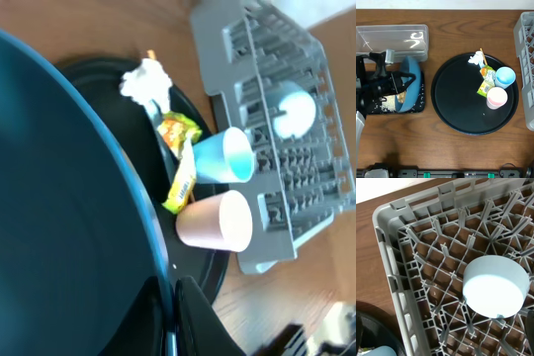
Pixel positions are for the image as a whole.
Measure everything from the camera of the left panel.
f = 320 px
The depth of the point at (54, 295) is 0.13 m.
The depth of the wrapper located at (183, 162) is 0.43 m.
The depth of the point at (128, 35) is 0.45 m.
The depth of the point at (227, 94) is 0.55 m.
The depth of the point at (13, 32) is 0.32 m.
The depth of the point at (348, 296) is 0.95 m.
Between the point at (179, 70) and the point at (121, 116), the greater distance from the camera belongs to the point at (179, 70).
